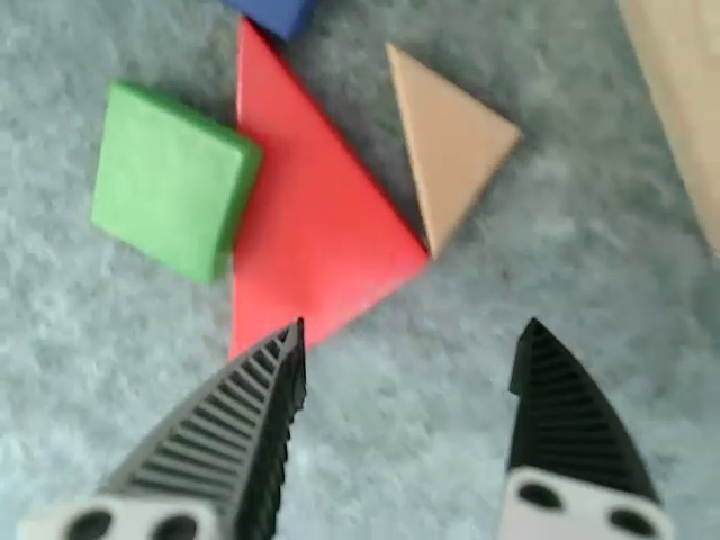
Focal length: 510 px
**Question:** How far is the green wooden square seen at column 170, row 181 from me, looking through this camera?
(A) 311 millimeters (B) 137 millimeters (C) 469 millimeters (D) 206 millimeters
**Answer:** (B)

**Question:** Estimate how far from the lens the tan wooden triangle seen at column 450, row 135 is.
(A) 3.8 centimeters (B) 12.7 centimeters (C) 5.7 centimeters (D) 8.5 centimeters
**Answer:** (B)

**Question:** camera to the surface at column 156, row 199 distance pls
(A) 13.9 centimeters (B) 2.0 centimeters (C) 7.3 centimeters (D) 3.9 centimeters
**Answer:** (A)

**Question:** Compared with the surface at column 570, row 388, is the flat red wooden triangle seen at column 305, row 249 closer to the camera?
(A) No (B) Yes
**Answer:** (A)

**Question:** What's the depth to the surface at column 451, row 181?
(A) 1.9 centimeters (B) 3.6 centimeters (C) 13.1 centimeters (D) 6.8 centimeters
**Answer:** (C)

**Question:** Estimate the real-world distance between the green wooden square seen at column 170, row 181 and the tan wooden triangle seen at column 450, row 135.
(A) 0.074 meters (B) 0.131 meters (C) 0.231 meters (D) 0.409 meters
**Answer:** (A)

